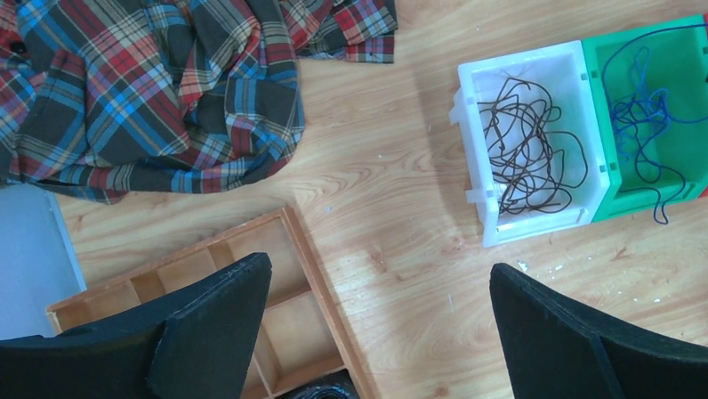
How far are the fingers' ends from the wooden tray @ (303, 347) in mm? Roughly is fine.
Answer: 324 mm away.
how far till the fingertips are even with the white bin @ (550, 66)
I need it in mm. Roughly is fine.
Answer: It's 280 mm.
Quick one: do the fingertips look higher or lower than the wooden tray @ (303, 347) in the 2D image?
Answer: The fingertips are higher in the 2D image.
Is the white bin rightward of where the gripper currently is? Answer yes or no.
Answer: Yes.
